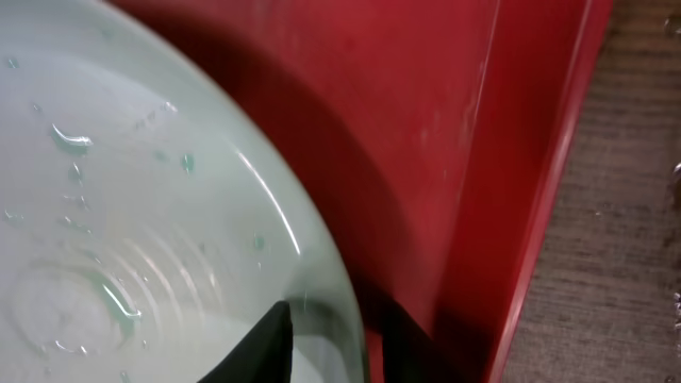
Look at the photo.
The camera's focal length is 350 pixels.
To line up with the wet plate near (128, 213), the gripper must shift left.
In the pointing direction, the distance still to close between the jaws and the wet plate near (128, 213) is 0.01 meters.
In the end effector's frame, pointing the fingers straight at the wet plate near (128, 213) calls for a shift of 0.06 meters to the left and 0.03 meters up.
